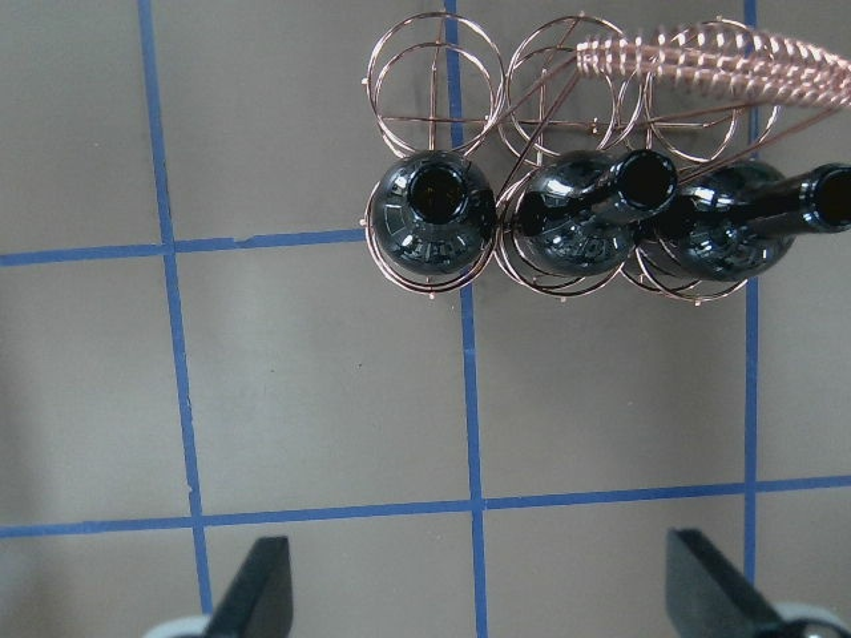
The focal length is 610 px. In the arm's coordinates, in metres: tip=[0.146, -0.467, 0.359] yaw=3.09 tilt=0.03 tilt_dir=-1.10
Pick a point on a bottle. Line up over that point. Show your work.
Bottle: pixel (432, 213)
Going straight down, the gripper lands at: (449, 358)
Offset right in the picture ≈ -0.011 m
Offset up in the picture ≈ 0.097 m
Picture right, in the arm's axes = (cos(yaw), sin(yaw)) = (cos(3.09), sin(3.09)) = (-0.999, 0.052)
Picture up, in the arm's axes = (-sin(yaw), cos(yaw)) = (-0.052, -0.999)
Move = offset right × picture right + offset up × picture up = -0.011 × (-0.999, 0.052) + 0.097 × (-0.052, -0.999) = (0.006, -0.097) m
Target = tip + move = (0.146, -0.467) + (0.006, -0.097) = (0.152, -0.564) m
Length of the move = √(0.006² + (-0.097)²) = 0.097 m
Lined up to begin with (within 0.02 m)? 0.097 ≥ 0.02, so no
